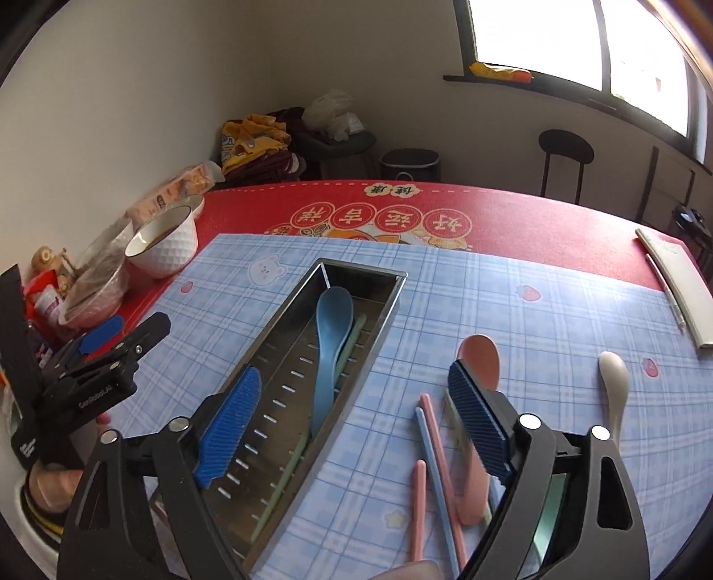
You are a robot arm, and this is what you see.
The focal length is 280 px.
Question: I'm checking: the pink spoon at pixel (479,357) further than 470 millimetres from the camera? (yes/no)
Answer: no

Question: Between the blue checked mat at pixel (513,304) and the red tablecloth at pixel (526,210), what's closest to the camera?
Answer: the blue checked mat

Question: What's the camera depth reading for the long metal tray at pixel (285,357)? In mm, please.
Answer: 252 millimetres

Question: Tell me the distance between the camera and the point at (169,360). In mm, please.
Answer: 271 millimetres

Question: What's the as-the-crow-flies distance from the pink spoon at pixel (479,357) to the blue checked mat at pixel (513,304)? In mm, please.
Answer: 92 millimetres

Question: Please report the distance between the lens and the blue chopstick at pixel (435,473). In mm, please.
Answer: 158 millimetres

Question: Distance between the blue spoon at pixel (328,357) and the long metal tray at pixel (285,357) please
In mm, please.
Answer: 49 millimetres

